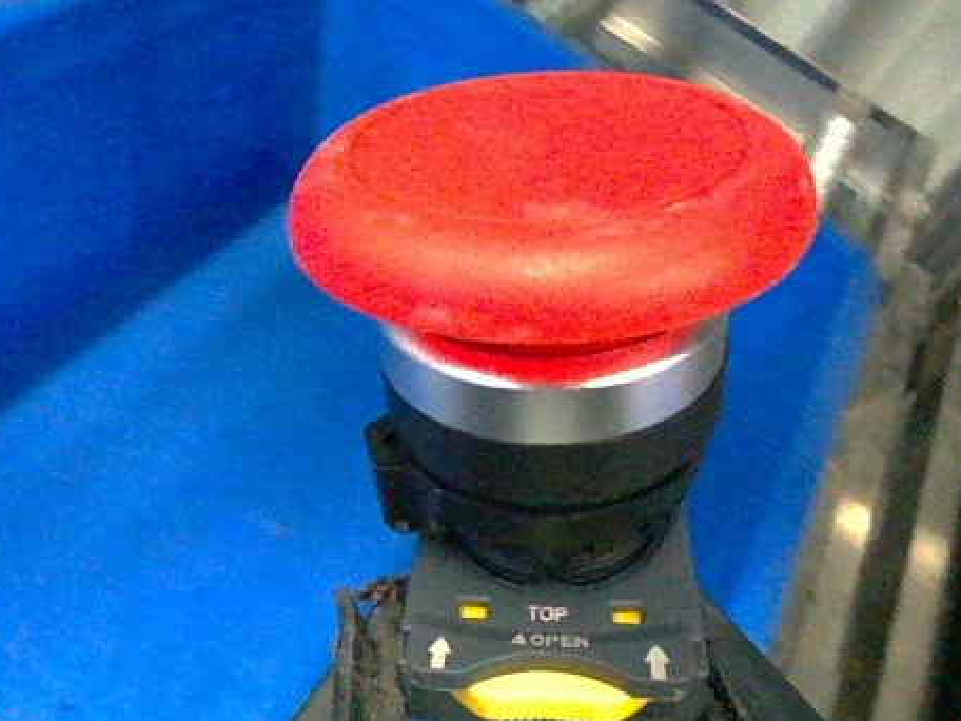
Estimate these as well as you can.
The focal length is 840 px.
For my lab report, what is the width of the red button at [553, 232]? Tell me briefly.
Around 1.7 inches across.
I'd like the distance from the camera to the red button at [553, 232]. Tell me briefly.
I'd estimate 2.4 inches.
